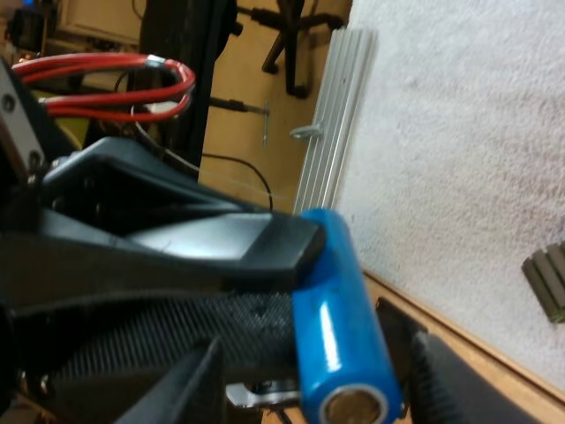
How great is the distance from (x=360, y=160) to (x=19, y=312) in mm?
525

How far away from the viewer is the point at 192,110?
111.8cm

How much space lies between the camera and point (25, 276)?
0.128m

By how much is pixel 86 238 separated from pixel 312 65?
2.151 meters

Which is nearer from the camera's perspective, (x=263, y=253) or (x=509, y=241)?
(x=263, y=253)

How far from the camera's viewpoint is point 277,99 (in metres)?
2.445

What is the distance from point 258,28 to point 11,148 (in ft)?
9.071

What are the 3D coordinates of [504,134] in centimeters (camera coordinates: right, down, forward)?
(17.5, -7.0, 44.1)

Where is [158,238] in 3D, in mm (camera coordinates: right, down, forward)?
(-33, 4, 135)

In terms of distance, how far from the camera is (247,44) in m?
2.843

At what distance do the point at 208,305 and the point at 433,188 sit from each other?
1.307 ft

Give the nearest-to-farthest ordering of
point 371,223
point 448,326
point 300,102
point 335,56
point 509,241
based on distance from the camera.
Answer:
1. point 509,241
2. point 448,326
3. point 371,223
4. point 335,56
5. point 300,102

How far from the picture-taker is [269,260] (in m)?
0.125

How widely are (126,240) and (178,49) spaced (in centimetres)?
108.6

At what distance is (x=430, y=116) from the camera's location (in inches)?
20.70

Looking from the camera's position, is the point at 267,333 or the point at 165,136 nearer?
the point at 267,333

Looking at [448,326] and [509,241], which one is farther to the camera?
[448,326]

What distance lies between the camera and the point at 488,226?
445 mm

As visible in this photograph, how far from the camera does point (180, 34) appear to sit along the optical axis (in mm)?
1131

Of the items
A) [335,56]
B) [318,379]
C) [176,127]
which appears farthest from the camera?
[176,127]

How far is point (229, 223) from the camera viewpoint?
0.451 feet

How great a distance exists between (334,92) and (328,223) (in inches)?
21.48

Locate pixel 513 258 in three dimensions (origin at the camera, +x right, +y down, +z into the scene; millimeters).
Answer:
(174, 29, 420)
